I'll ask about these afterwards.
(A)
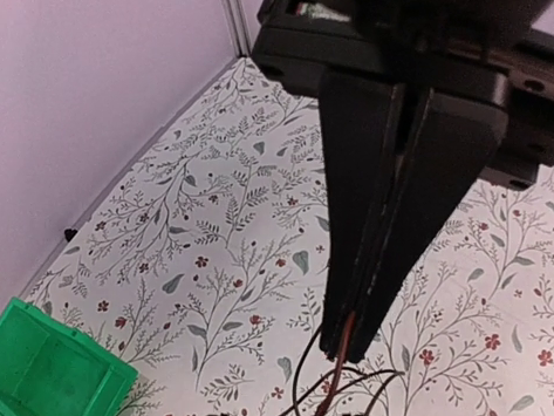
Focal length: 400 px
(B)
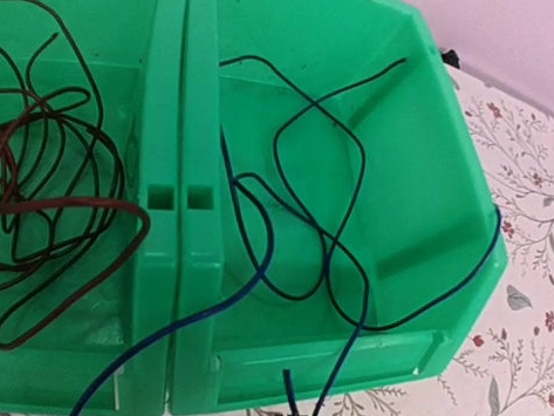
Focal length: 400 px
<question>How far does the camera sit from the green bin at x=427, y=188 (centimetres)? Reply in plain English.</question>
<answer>By my estimate, the green bin at x=427, y=188 is 16.9cm from the camera.</answer>
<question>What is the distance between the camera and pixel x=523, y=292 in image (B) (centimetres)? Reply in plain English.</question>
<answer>Measured from the camera, pixel x=523, y=292 in image (B) is 24.7cm away.</answer>
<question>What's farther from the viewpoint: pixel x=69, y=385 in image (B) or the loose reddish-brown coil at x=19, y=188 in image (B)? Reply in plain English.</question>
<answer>Depth comparison of pixel x=69, y=385 in image (B) and the loose reddish-brown coil at x=19, y=188 in image (B): the farther is the loose reddish-brown coil at x=19, y=188 in image (B).</answer>
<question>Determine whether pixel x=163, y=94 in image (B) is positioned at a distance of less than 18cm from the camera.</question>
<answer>yes</answer>
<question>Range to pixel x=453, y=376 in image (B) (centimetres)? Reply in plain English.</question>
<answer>The camera's distance to pixel x=453, y=376 in image (B) comes out to 19.8cm.</answer>
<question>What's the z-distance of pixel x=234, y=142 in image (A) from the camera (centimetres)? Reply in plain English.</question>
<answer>Pixel x=234, y=142 in image (A) appears at a camera distance of 64.0cm.</answer>
